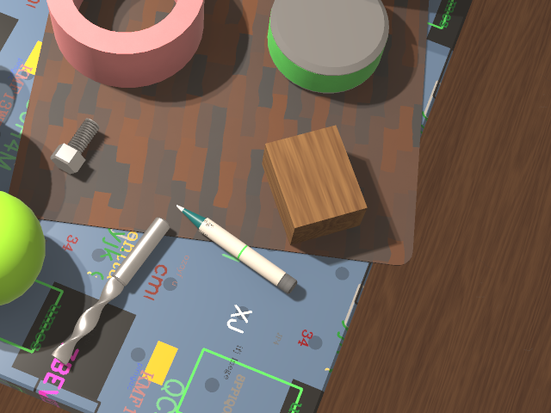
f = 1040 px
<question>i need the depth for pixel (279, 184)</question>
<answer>687 millimeters</answer>
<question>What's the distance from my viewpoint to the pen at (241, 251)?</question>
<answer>692 millimeters</answer>
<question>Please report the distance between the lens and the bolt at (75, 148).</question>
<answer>706 millimeters</answer>
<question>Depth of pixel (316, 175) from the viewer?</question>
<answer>691 millimeters</answer>
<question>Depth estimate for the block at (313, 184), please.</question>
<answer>689 millimeters</answer>
